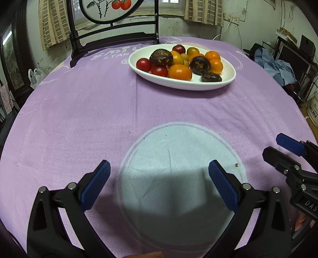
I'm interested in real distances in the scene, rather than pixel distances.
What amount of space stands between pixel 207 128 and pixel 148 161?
0.307 feet

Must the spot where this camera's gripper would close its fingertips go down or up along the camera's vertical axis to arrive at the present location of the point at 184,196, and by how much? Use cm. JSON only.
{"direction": "down", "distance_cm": 4.0}

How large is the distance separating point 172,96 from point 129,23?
375 mm

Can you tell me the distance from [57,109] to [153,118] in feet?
0.68

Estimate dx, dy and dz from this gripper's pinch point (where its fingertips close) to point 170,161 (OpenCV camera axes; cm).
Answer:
(1.3, 0.7, 0.7)

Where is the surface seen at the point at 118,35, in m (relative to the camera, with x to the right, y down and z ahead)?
(-0.157, -0.355, 0.362)

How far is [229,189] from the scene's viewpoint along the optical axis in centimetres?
6.8

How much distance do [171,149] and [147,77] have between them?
0.13m

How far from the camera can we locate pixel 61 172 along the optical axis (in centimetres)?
11.8

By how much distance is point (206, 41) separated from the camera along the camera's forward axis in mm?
447

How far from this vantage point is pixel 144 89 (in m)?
0.22

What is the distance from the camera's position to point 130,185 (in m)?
0.12

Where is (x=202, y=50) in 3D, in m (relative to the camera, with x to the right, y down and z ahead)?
(0.137, -0.238, 0.312)

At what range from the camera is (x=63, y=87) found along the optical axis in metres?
0.24

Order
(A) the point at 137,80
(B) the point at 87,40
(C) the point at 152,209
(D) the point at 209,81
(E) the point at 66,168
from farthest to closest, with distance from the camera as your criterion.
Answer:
(B) the point at 87,40
(A) the point at 137,80
(D) the point at 209,81
(E) the point at 66,168
(C) the point at 152,209

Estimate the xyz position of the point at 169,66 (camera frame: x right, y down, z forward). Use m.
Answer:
(0.018, -0.110, 0.204)

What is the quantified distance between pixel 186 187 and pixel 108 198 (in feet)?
0.29

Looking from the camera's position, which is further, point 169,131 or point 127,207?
point 169,131

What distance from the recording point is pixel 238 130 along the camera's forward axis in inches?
6.41

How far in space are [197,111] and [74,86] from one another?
28.1 centimetres

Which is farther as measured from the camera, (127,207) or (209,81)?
(209,81)

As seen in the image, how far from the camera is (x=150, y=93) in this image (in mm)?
210

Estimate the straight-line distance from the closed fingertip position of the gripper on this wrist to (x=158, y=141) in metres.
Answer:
0.03

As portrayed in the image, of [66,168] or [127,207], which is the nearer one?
[127,207]

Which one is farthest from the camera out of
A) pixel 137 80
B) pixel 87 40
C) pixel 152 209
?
pixel 87 40

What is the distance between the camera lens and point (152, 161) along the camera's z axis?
0.14 metres

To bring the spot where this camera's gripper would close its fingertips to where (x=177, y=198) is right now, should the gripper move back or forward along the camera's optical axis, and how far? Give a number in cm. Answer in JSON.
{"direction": "back", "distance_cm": 2.0}
